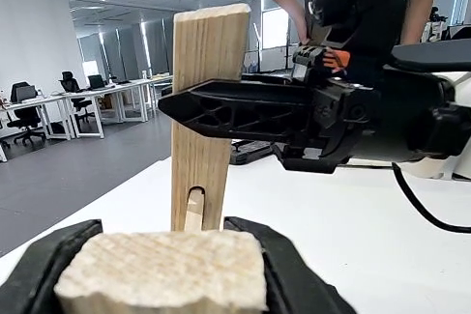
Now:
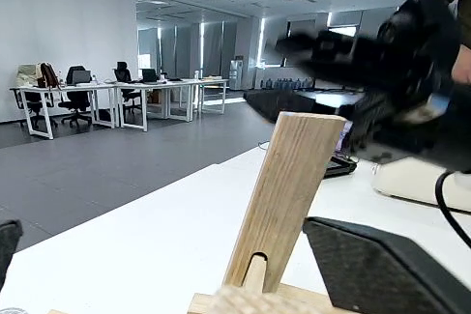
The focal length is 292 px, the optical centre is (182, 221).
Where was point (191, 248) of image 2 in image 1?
hidden
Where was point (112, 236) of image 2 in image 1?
hidden
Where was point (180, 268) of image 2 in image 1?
hidden
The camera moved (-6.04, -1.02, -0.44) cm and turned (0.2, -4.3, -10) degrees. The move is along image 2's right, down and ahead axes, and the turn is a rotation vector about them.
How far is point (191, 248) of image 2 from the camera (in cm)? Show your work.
Match in image 1: hidden, so can't triangulate
Depth by eye ≈ 41.1 cm
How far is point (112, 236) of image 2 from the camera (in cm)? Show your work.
Match in image 1: hidden, so can't triangulate
Depth by eye ≈ 43.7 cm
